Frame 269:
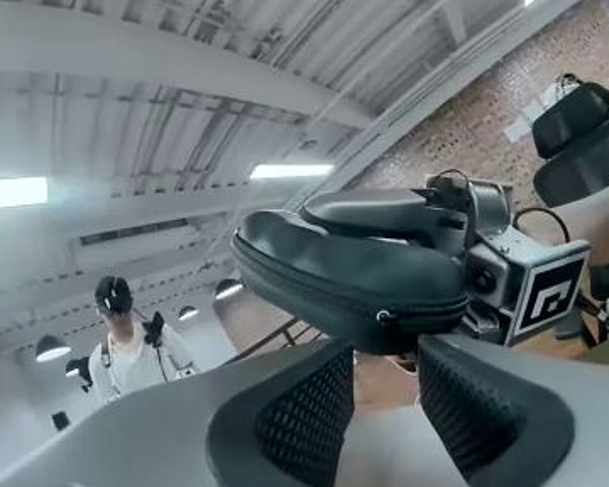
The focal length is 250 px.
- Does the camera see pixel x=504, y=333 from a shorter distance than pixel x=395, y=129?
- Yes.
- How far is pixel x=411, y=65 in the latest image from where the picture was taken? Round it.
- 2.7 m.
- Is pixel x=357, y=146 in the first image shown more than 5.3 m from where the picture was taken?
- No.
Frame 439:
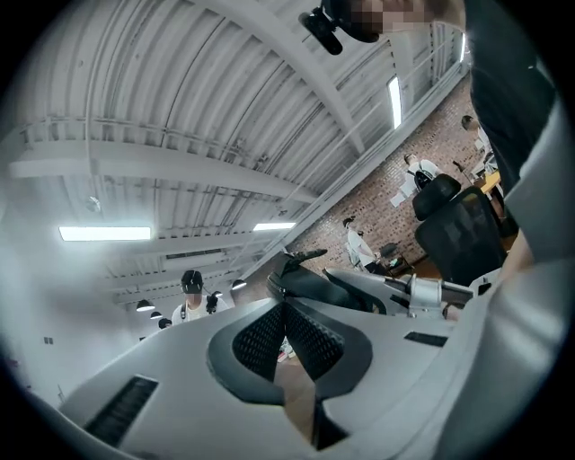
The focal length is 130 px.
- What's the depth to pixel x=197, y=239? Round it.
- 2.7 m.
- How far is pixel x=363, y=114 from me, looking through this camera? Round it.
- 2.0 m.
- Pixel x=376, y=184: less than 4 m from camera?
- Yes.
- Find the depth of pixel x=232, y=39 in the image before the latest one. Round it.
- 1.6 m.
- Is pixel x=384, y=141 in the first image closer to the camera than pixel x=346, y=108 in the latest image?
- No.
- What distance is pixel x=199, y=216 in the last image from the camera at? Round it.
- 2.3 m.
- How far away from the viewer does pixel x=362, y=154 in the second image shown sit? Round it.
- 2.7 m.
